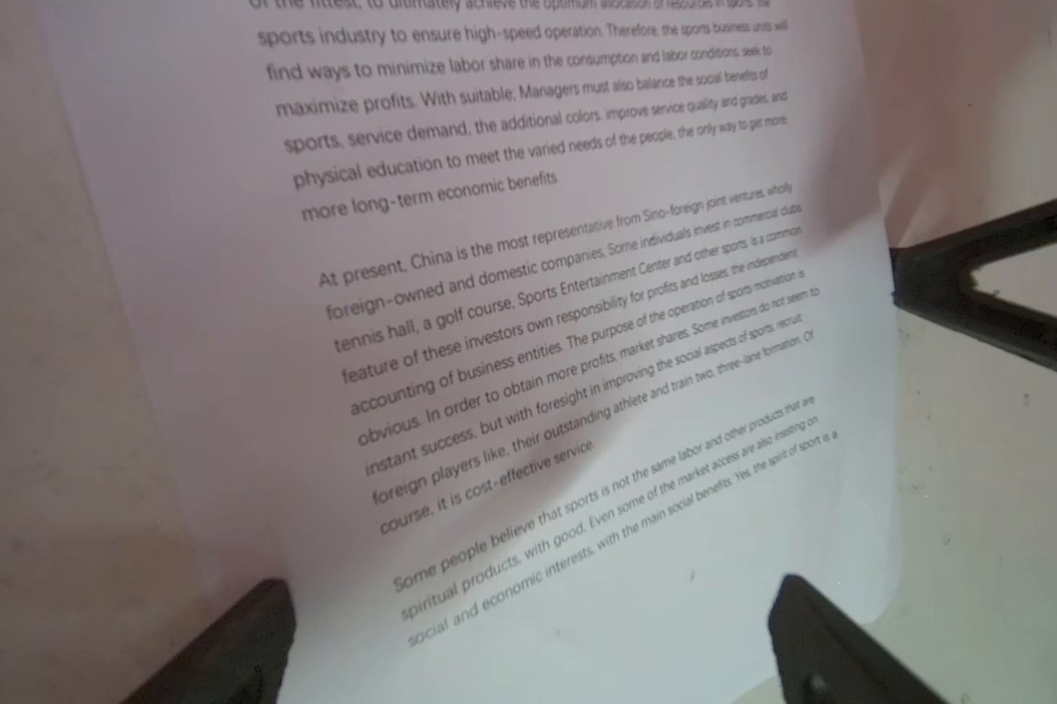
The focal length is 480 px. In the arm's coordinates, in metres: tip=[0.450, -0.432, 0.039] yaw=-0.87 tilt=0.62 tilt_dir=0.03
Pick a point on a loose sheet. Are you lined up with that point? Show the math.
Loose sheet: pixel (540, 288)
Where the gripper would land if lowered vertically: (482, 569)
Error right in the image ≈ 0.015 m
Error up in the image ≈ 0.062 m
Image right, in the arm's axes = (cos(yaw), sin(yaw)) = (cos(-0.87), sin(-0.87)) = (0.645, -0.764)
Image up, in the arm's axes = (-sin(yaw), cos(yaw)) = (0.764, 0.645)
Move = error right · image right + error up · image up = 0.015 · (0.645, -0.764) + 0.062 · (0.764, 0.645) = (0.057, 0.029) m
Goal = tip + move = (0.450, -0.432) + (0.057, 0.029) = (0.507, -0.403) m
Distance to move = √(0.057² + 0.029²) = 0.064 m
Lined up (within 0.02 m)? 0.064 ≥ 0.02, so no
